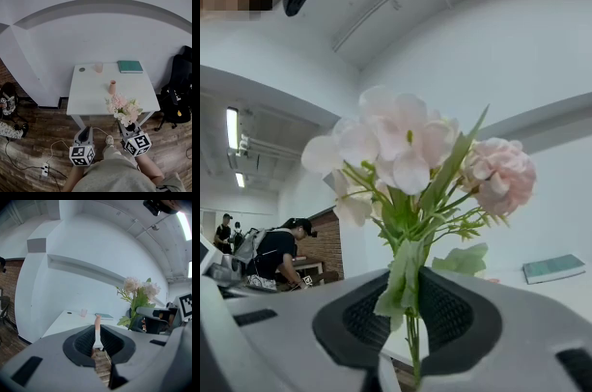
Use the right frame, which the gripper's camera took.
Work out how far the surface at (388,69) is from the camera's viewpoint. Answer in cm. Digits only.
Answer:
120.7
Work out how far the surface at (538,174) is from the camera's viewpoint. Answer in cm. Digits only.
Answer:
52.8
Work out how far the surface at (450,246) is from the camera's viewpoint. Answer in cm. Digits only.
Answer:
80.5
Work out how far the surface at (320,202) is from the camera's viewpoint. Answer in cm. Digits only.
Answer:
191.5
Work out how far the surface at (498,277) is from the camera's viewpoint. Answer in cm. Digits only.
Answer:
54.8
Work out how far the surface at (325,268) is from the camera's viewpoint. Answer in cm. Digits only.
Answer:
191.9
